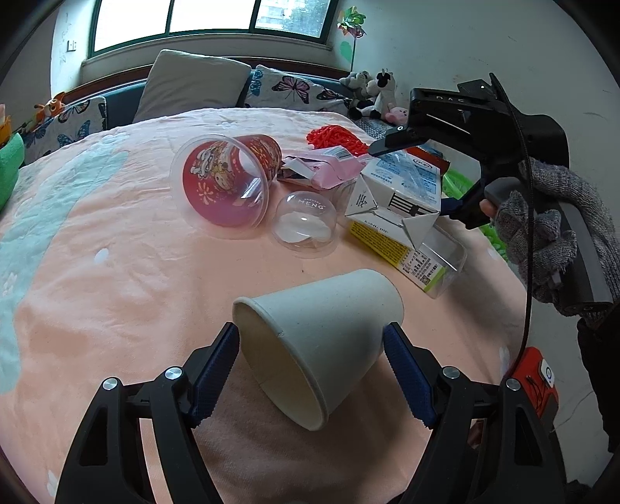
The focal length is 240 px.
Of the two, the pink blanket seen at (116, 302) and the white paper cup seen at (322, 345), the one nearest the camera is the white paper cup.
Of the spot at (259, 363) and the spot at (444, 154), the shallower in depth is the spot at (259, 363).
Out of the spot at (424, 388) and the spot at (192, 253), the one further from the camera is the spot at (192, 253).
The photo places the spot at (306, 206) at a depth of 220 mm.
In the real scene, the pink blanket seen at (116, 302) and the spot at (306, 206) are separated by 187 mm, point to point.
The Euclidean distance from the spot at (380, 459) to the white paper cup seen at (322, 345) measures 100 mm.
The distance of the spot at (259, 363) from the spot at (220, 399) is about 34 mm.
